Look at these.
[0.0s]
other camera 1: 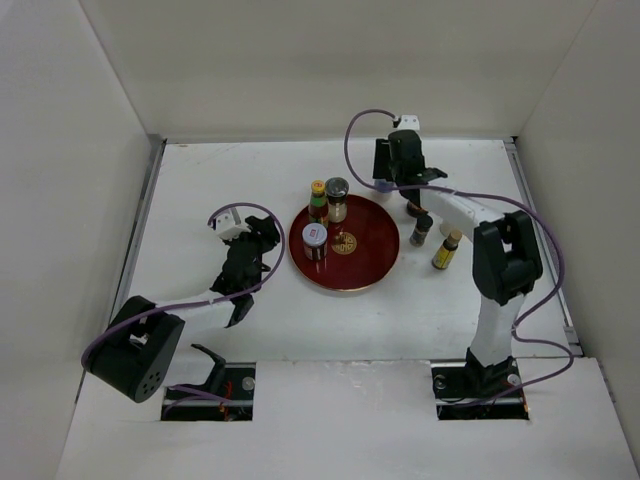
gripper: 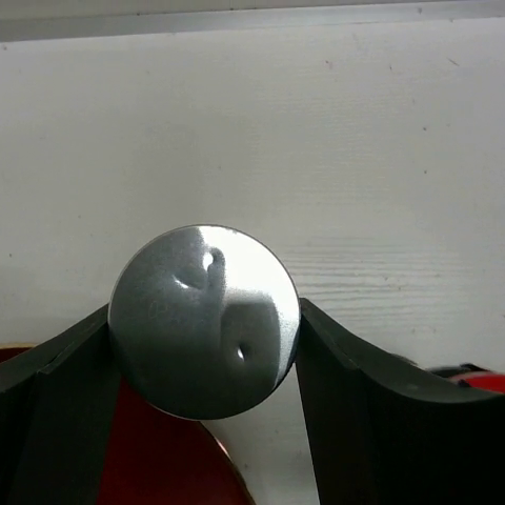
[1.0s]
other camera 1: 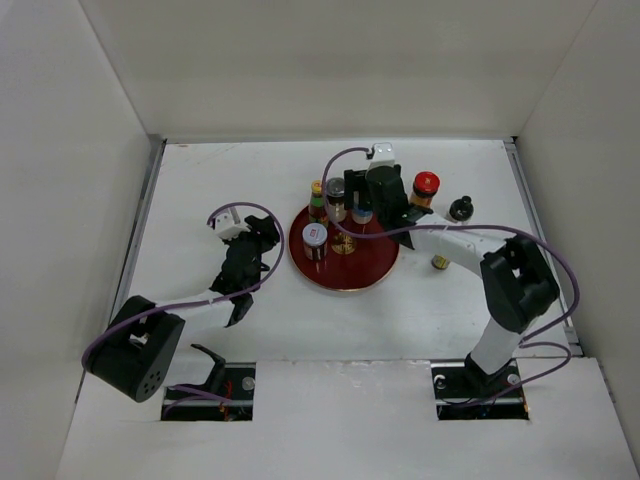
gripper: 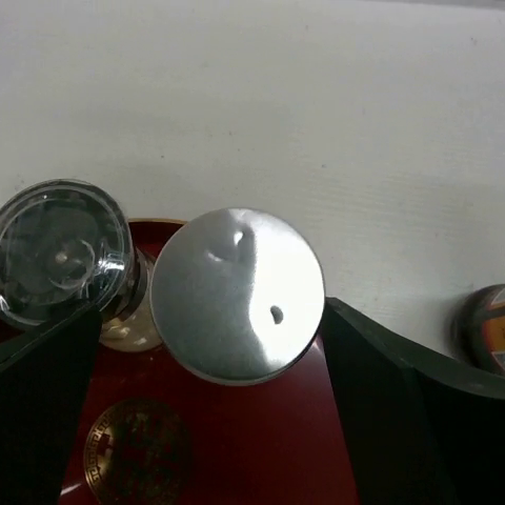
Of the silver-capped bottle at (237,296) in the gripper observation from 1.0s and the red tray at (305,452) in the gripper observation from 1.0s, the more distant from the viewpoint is the red tray.
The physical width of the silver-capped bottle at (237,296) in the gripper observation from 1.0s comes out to 56 millimeters.
